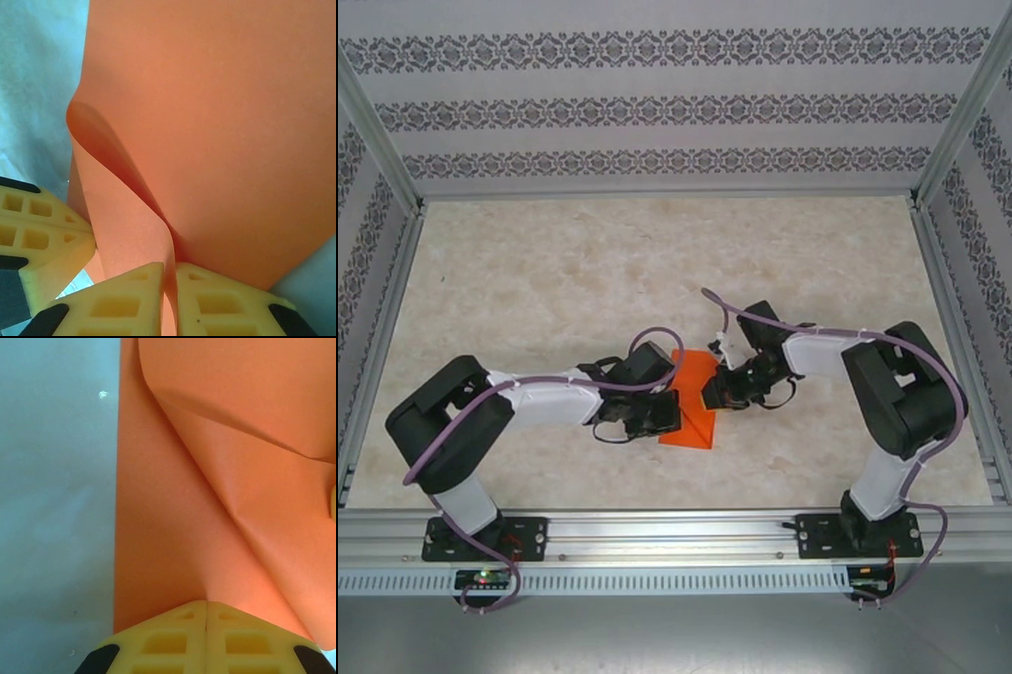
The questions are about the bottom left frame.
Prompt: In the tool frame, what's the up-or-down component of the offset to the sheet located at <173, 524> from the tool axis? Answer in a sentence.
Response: The gripper's vertical error to the sheet located at <173, 524>, expressed in its own frame, is 3.5 cm up.

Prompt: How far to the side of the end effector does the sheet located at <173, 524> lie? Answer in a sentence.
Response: In the left-right direction, the sheet located at <173, 524> is displaced from the claw by 0.9 cm to the left.

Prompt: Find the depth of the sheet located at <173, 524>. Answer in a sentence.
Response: From the viewpoint of this photo, the sheet located at <173, 524> is 7.7 cm away.

